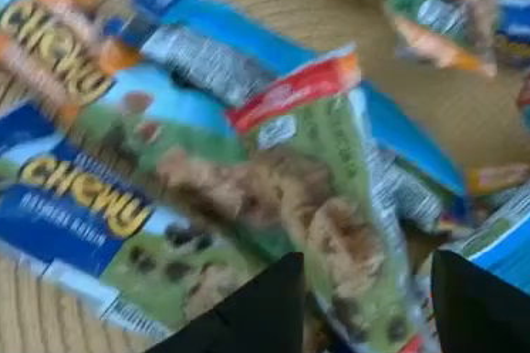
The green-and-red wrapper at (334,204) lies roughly three centimetres from the fingertips.
